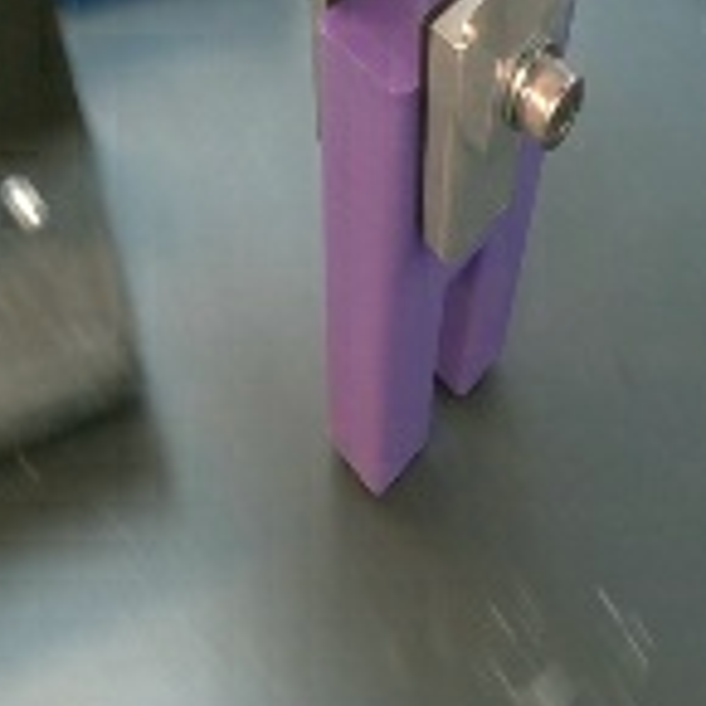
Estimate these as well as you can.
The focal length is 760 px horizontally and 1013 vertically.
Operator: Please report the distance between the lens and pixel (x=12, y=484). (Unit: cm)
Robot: About 20.3 cm.
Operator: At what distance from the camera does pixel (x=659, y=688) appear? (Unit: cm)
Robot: About 18.2 cm.
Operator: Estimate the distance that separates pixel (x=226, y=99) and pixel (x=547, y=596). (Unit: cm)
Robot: About 16.6 cm.
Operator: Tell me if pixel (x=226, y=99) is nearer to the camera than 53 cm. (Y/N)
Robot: Y.
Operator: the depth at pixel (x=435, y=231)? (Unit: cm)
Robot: About 14.6 cm.
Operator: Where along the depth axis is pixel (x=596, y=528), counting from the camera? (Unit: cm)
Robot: About 20.0 cm.
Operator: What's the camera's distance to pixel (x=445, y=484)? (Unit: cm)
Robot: About 20.5 cm.
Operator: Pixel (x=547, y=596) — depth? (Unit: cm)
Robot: About 19.2 cm.
